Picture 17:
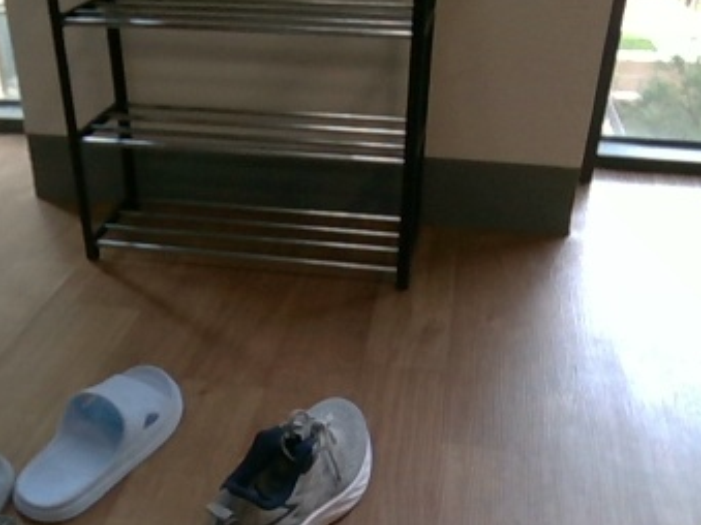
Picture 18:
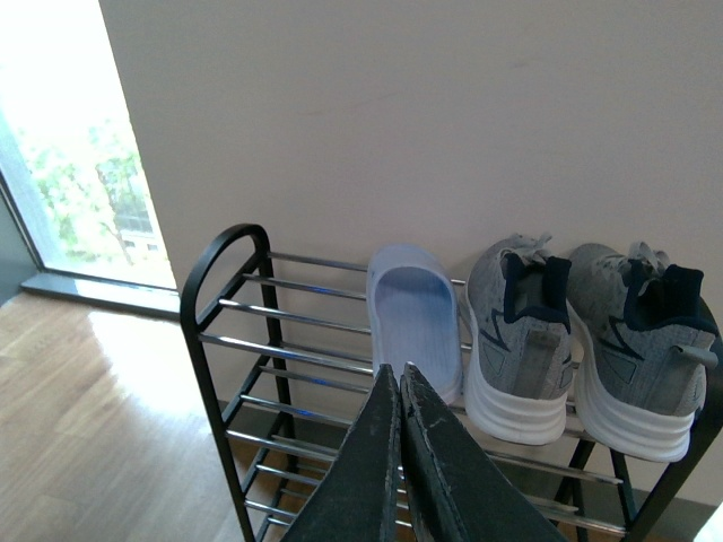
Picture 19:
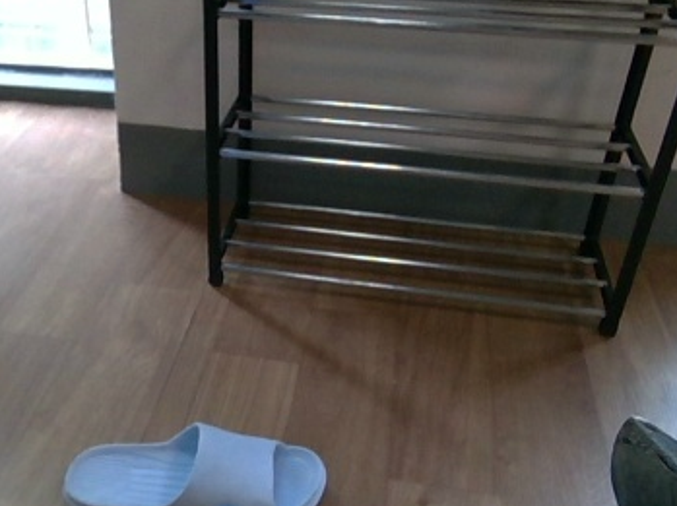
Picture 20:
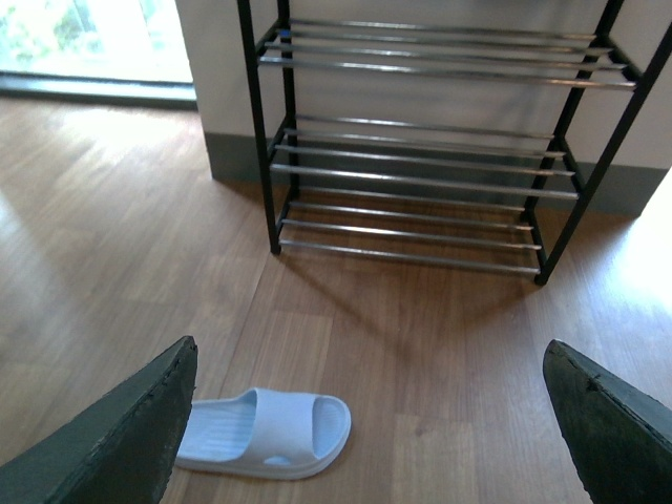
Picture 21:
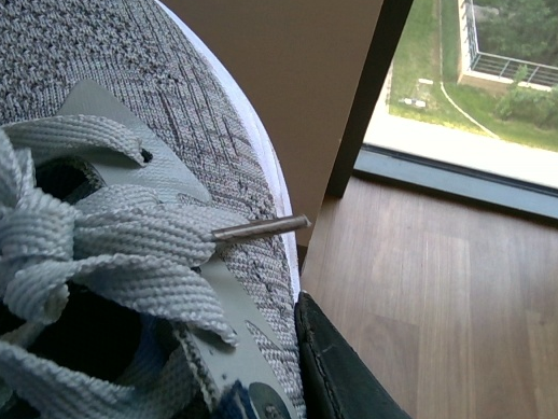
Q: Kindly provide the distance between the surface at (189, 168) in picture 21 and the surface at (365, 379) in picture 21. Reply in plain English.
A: They're about 5.5 cm apart.
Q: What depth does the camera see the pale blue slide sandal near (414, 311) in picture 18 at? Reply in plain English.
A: I'd estimate 47.2 cm.
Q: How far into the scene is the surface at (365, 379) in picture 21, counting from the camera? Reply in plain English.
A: 7.1 cm from the camera.
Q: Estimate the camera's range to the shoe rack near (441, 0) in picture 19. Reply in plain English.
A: Roughly 99.1 cm from the viewpoint.
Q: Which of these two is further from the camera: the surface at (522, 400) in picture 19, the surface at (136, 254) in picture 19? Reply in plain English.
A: The surface at (136, 254) in picture 19 is farther.
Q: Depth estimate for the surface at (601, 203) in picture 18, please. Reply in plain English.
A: 48.8 cm or so.
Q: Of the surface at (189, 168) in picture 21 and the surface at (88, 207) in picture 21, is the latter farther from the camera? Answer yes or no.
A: no
